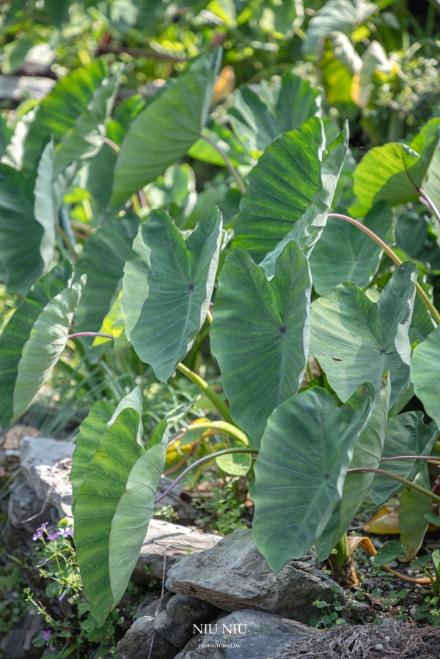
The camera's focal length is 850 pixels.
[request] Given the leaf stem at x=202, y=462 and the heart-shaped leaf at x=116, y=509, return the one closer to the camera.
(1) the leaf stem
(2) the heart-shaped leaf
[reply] 2
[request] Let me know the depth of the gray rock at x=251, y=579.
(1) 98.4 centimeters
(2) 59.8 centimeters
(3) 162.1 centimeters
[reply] 3
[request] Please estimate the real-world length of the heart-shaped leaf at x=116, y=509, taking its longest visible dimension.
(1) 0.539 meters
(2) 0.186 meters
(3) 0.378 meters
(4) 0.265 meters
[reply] 3
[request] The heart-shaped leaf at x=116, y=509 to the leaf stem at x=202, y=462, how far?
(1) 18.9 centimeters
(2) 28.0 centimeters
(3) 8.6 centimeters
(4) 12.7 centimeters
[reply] 2
